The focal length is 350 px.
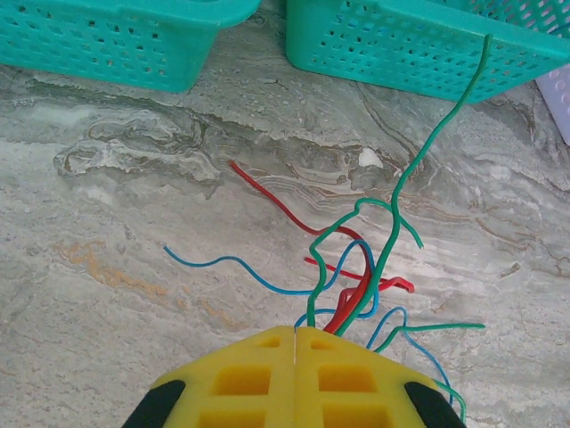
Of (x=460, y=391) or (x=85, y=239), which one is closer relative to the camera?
(x=85, y=239)

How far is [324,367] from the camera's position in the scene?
7.0 cm

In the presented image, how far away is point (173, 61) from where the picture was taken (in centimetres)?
21.4

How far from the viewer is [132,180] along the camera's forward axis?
0.231 metres

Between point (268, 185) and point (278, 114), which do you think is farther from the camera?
point (278, 114)

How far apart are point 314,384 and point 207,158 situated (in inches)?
8.25

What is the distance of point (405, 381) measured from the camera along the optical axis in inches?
2.50

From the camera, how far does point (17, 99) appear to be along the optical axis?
0.229 meters

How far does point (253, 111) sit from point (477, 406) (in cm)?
26.7

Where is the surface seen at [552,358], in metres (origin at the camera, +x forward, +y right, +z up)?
(0.268, 0.204, -0.111)

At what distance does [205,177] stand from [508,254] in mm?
253

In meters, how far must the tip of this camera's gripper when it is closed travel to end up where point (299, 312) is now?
0.141

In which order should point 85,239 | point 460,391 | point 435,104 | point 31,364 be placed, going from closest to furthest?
point 31,364 → point 85,239 → point 460,391 → point 435,104

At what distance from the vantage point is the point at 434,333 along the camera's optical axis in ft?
0.820

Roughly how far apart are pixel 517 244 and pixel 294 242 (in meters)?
0.199

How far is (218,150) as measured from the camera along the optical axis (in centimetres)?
25.4

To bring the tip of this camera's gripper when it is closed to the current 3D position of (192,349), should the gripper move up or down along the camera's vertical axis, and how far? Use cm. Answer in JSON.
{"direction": "down", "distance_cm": 4.5}

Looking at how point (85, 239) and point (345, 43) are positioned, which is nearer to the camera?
point (85, 239)

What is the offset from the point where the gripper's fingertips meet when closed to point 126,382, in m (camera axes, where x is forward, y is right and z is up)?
(0.100, -0.092, -0.059)

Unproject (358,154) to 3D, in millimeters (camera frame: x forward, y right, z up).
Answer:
(285, 56, 49)

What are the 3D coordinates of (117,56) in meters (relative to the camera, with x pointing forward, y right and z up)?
(0.210, -0.105, 0.096)

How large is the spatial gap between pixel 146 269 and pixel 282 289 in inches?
3.42

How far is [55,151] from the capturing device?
0.224 meters

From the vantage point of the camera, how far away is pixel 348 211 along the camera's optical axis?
26.5 cm

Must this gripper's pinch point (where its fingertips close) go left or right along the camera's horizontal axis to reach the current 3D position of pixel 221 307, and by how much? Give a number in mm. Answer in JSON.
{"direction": "left", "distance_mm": 44}

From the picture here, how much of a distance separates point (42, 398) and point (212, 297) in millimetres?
100

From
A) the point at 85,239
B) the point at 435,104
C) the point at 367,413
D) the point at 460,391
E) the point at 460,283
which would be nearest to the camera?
the point at 367,413
